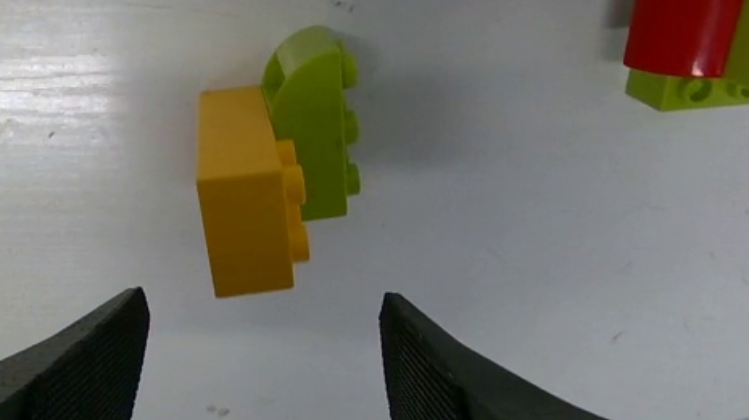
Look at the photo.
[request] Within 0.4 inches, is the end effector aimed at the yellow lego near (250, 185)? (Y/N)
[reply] N.
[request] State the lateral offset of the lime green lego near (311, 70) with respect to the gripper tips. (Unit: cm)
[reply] 1.2 right
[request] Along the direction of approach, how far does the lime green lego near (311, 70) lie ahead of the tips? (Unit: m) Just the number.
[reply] 0.050
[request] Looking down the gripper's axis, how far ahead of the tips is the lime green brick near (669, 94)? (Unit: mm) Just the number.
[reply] 67
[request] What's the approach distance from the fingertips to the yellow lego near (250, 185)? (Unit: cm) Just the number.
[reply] 1.2
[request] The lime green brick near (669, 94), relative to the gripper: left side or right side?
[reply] right
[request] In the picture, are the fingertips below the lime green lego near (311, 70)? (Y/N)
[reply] Y.
